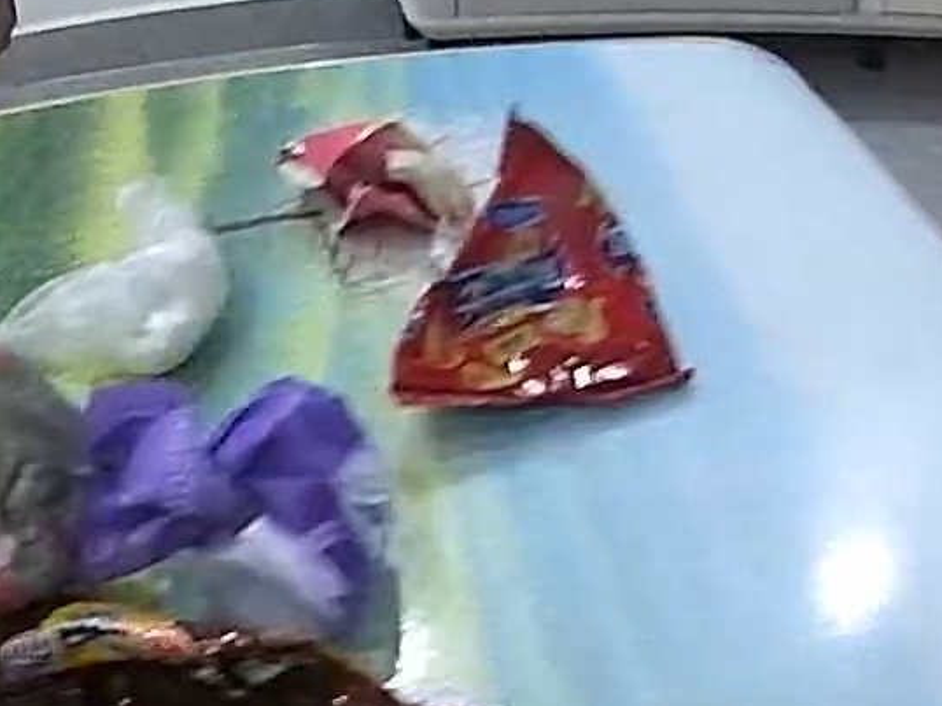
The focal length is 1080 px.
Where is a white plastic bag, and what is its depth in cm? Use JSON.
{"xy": [111, 323], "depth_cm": 28.8}
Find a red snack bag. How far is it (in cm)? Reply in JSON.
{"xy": [538, 314], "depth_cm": 28.9}
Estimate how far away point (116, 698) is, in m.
0.20
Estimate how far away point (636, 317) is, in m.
0.29
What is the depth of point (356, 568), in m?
0.22
